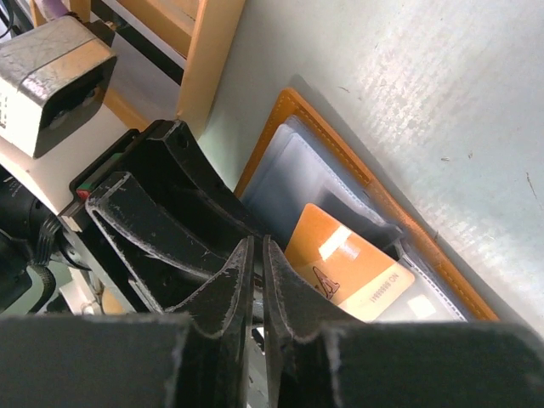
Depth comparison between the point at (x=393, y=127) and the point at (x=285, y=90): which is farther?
the point at (x=285, y=90)
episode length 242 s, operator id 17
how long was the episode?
The episode was 242 s long.
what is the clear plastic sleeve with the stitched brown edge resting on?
It's resting on the grey table surface.
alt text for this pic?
Robot gripper over a grey tabletop
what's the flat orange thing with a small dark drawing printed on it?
a card
